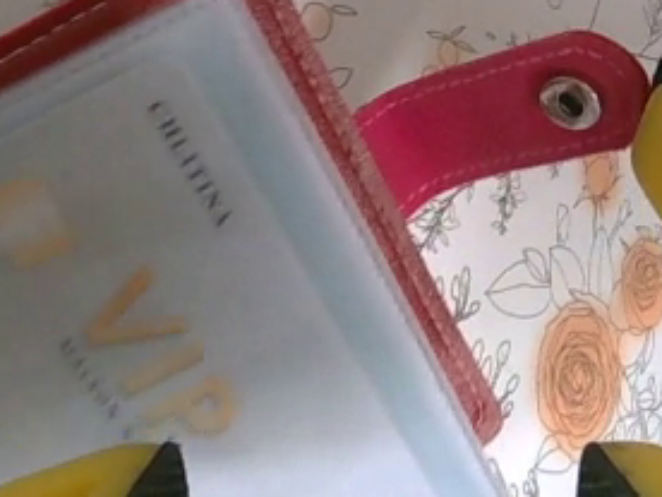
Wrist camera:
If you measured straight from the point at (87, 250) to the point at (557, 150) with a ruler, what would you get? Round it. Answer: I get 3 in.
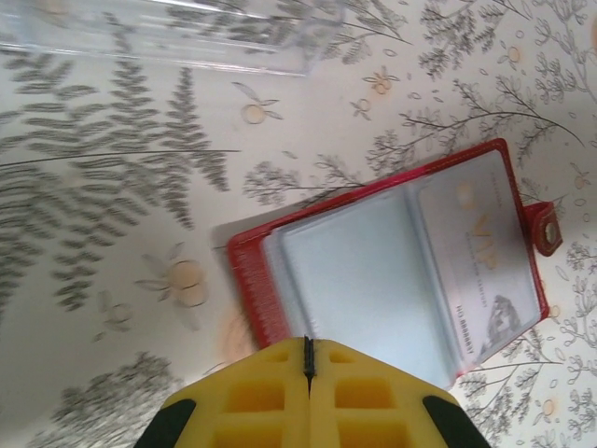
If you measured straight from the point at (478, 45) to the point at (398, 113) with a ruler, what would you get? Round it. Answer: I get 3 in.
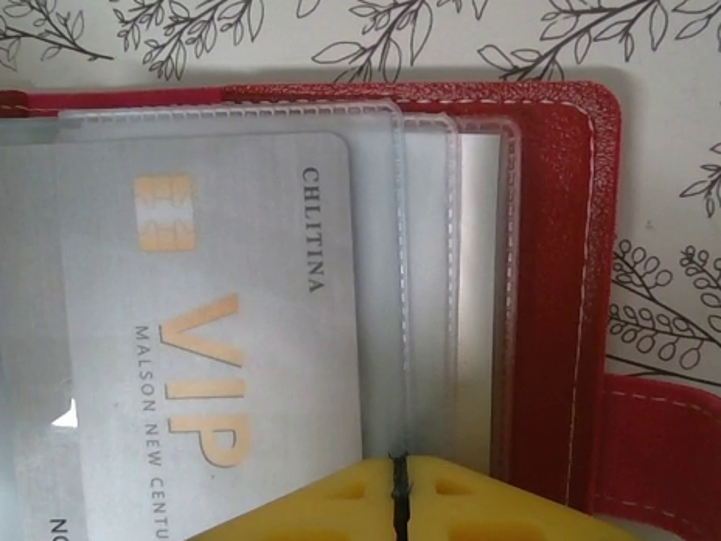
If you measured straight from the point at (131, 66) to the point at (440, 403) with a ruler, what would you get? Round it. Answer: I get 3 in.
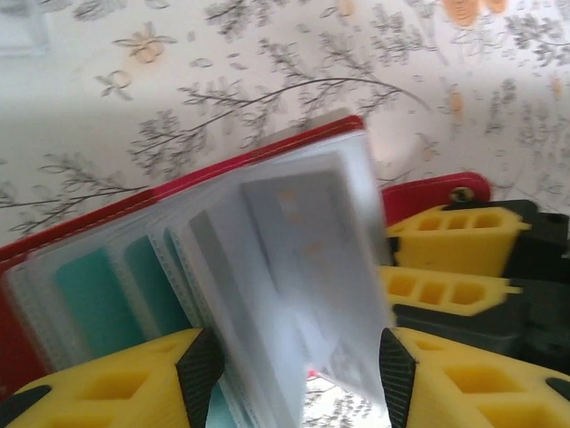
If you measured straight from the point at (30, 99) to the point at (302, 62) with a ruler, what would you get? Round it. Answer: I get 4 in.
